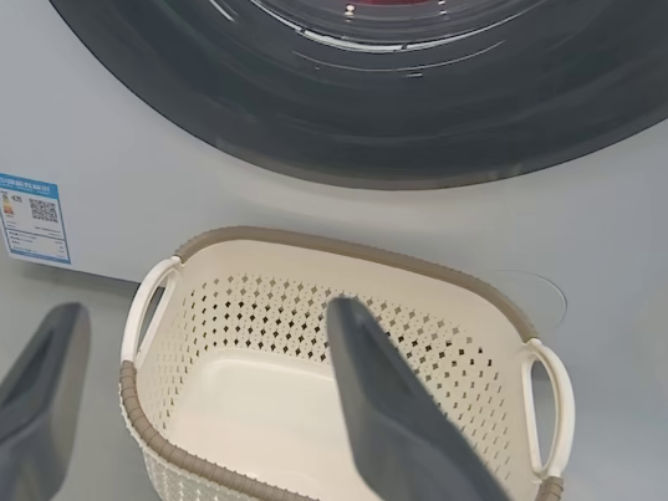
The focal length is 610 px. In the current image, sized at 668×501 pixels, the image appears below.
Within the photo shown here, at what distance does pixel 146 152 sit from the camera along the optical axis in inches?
18.97

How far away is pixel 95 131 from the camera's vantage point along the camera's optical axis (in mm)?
469

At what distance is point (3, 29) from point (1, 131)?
96mm

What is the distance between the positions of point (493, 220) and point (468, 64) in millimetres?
148

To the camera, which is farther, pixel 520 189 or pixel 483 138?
pixel 520 189

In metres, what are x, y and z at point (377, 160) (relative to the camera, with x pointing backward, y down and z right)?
(-0.432, -0.062, 0.029)

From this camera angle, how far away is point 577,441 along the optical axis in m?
0.591

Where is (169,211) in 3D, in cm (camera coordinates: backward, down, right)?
(-52.4, -3.5, -14.3)

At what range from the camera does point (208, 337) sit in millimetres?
550

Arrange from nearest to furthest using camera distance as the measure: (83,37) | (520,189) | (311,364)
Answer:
(83,37), (520,189), (311,364)

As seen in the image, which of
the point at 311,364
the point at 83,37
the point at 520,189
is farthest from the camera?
the point at 311,364

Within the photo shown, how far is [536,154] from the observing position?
414mm

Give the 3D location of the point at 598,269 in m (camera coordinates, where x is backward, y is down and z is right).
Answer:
(-0.534, 0.014, 0.206)

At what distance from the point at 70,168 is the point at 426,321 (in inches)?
13.10

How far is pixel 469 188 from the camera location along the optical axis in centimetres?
48.7

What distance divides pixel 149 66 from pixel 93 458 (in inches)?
12.05

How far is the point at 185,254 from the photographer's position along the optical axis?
479 mm

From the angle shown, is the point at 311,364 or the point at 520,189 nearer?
the point at 520,189

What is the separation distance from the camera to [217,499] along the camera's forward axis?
0.368 m

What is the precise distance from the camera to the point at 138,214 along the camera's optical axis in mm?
529

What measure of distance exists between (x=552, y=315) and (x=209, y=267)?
11.81 inches

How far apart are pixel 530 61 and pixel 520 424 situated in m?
0.232

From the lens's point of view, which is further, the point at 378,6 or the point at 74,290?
the point at 74,290
